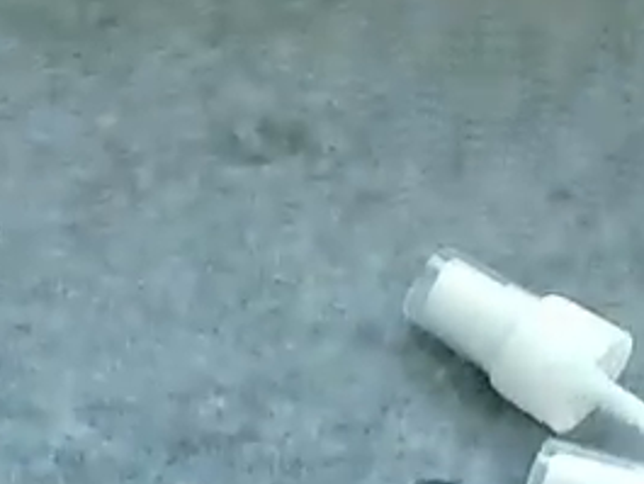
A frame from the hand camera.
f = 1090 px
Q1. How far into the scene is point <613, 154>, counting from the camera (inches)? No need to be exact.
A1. 11 inches.

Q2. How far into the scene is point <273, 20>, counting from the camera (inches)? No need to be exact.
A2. 13 inches.

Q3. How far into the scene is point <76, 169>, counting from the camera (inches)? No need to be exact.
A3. 11 inches.

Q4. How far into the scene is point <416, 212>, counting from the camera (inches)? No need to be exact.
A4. 11 inches.

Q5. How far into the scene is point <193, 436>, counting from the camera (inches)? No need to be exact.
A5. 9 inches.

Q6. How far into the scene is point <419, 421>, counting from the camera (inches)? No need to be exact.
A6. 9 inches.

